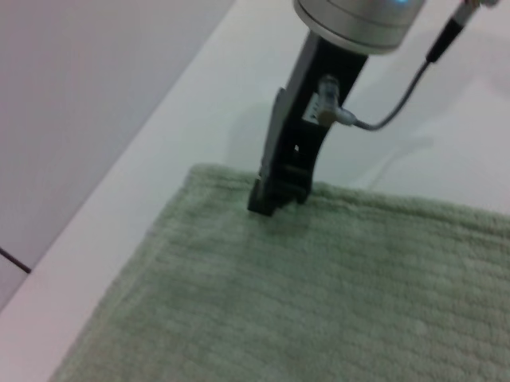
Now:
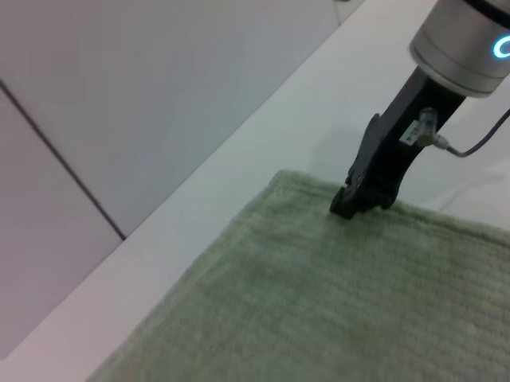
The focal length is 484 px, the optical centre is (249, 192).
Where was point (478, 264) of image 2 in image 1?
[418, 247]
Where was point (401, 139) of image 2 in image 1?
[304, 118]
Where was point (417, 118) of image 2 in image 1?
[317, 90]
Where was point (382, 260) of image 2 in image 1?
[313, 257]
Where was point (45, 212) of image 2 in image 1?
out of view
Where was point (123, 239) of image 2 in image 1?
[27, 272]
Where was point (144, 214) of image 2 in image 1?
[47, 240]
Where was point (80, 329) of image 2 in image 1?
out of view
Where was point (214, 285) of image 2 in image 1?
[131, 316]
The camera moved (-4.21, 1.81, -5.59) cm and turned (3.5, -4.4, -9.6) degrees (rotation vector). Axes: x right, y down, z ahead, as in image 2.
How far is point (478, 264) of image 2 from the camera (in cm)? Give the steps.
In image 1: (418, 247)
Lens distortion: small
Corrected for the turn = (418, 247) rotated by (-3.5, 4.4, 9.6) degrees = (448, 311)
Shift in y = 311 − 264 = 47 px
Pixels from centre = 311 − 192 = 119 px
Depth = (focal length × move down − pixels from centre × move ahead) ÷ shift = (484 × 1.81 − 119 × (-5.59)) ÷ 47 = (876.04 − (-665.21)) ÷ 47 = 1541.25 ÷ 47 = 32.8 cm
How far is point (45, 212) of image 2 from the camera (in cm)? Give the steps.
In image 1: out of view, so can't triangulate
Depth by eye ≈ 40.2 cm
